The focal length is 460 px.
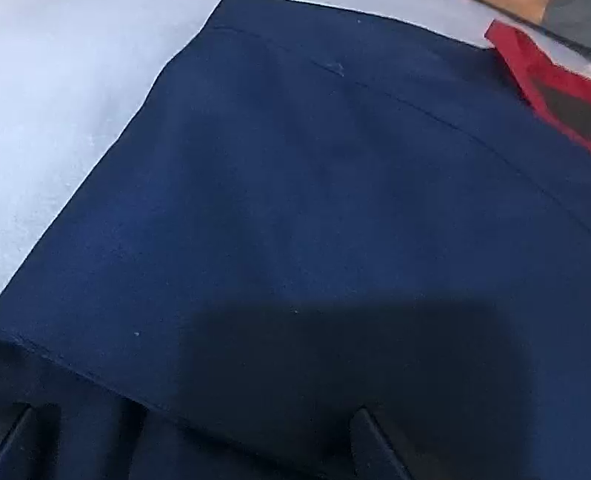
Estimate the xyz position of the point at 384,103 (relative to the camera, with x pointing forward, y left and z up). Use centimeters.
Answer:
(19.2, -4.0, 6.0)

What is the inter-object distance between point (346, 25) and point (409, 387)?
0.20 metres

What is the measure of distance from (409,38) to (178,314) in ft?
0.77

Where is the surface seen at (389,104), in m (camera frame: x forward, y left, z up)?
(0.192, -0.043, 0.060)

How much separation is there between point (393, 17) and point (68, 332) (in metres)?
0.32

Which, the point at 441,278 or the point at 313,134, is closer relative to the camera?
the point at 441,278

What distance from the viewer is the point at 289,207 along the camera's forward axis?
0.471ft

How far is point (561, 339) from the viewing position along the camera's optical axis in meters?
0.14

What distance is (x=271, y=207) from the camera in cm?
14.1

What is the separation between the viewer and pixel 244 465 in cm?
10.2

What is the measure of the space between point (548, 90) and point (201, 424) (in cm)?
32.4

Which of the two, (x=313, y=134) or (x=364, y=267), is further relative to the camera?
(x=313, y=134)

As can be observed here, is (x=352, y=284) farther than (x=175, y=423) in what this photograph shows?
Yes

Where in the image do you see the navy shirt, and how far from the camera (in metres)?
(351, 250), 0.141 metres

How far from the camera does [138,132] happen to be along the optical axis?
147mm

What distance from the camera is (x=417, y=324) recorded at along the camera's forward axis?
5.21 inches

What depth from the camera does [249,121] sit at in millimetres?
162

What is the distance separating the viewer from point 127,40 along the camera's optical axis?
23.0 centimetres
